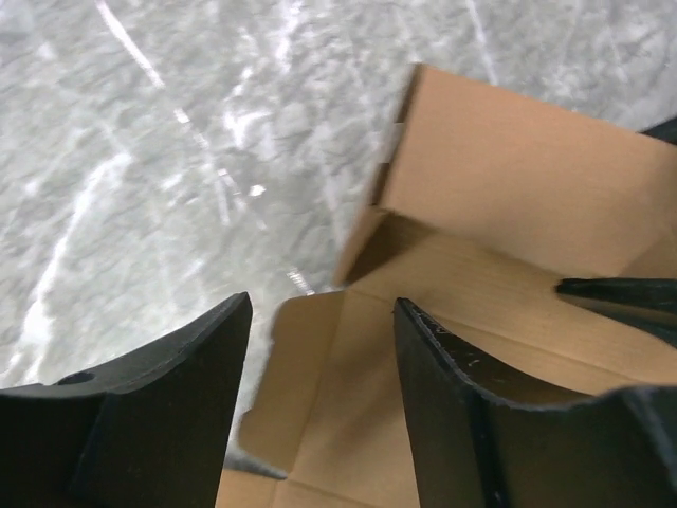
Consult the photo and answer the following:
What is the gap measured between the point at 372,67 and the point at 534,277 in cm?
13.9

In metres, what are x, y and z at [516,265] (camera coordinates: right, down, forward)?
(0.090, 0.004, 0.207)

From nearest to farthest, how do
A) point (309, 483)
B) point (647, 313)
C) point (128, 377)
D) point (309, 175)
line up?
point (128, 377)
point (647, 313)
point (309, 483)
point (309, 175)

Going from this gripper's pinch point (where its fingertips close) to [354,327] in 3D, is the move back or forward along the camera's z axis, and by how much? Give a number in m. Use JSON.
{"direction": "forward", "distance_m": 0.050}

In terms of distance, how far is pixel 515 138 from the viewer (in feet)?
0.390

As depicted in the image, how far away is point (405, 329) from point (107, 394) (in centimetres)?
8.5

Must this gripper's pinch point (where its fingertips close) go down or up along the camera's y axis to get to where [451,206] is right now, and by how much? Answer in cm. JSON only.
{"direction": "up", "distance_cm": 3.1}

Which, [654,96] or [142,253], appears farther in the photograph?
[654,96]

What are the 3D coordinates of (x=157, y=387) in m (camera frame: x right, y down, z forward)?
(-0.033, 0.024, 0.075)

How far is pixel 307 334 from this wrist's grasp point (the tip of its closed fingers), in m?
0.044

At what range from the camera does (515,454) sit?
5.3cm

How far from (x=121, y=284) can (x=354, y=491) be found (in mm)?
147

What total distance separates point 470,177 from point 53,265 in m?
0.195

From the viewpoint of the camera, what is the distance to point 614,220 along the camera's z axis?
12.0 centimetres

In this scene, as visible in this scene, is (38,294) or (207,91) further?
(207,91)

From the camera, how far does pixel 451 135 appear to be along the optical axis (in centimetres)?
11.7

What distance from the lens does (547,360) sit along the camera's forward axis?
20.1 centimetres

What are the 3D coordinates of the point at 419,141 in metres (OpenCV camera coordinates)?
(0.023, -0.032, 0.116)

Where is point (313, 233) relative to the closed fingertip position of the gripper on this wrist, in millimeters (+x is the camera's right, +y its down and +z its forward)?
(-6, -29, 57)

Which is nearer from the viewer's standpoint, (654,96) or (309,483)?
(309,483)

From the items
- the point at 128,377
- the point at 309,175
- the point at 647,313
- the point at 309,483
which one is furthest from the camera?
the point at 309,175

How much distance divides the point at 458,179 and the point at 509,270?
10.9 centimetres

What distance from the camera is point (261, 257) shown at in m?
0.204

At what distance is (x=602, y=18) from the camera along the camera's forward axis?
23.5 cm

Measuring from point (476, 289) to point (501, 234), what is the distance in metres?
0.094

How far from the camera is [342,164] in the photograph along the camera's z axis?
8.40 inches

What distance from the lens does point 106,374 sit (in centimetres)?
7.8
